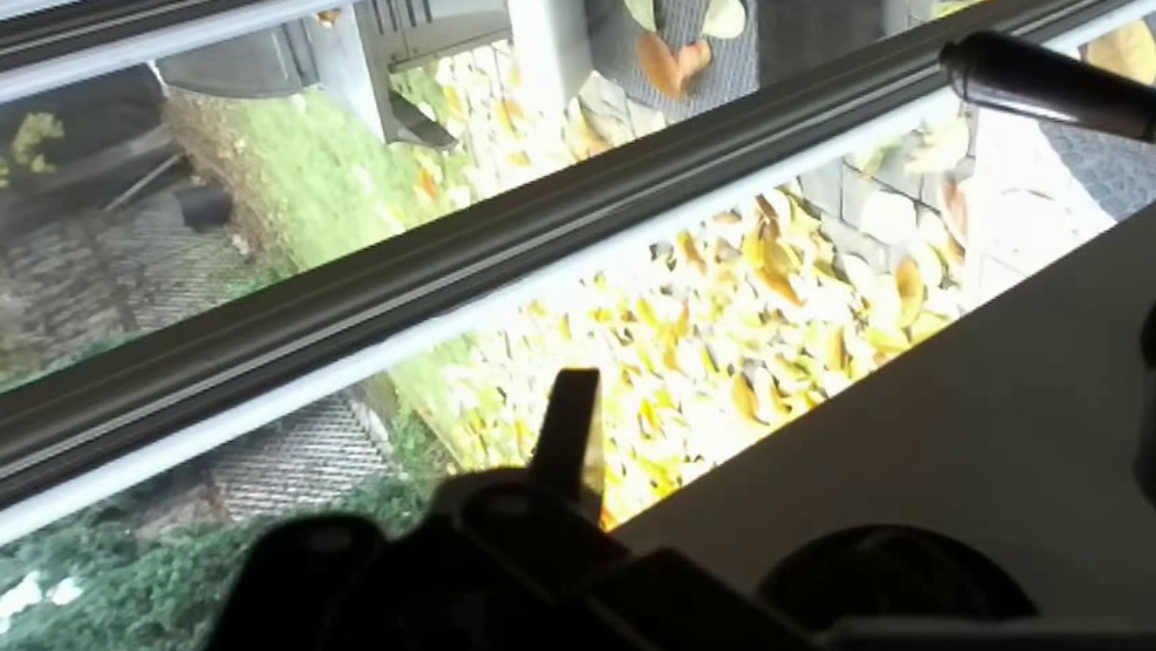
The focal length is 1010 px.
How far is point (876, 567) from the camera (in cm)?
21.0
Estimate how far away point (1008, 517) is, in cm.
23.3
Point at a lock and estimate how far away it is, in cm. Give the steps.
Pixel: (895, 573)
Edge pixels: (760, 584), (1003, 568)
Size in the image = √((1003 − 760)² + (584 − 568)²) = 244 px
Actual size ≈ 5.1 cm
Depth = focal length × actual size / size in the image = 1010 × 5.1 / 244 = 21.1 cm
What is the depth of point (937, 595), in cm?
19.9
